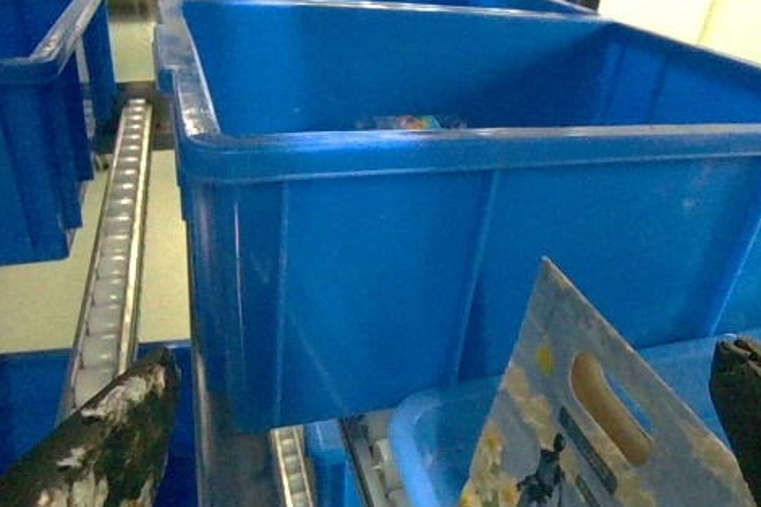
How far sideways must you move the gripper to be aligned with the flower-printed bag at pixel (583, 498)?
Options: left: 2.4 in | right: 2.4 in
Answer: right: 2.4 in
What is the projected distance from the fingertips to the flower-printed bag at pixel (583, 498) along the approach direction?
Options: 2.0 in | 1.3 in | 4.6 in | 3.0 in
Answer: 3.0 in
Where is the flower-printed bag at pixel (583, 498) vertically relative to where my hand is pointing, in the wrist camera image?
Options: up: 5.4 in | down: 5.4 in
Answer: down: 5.4 in
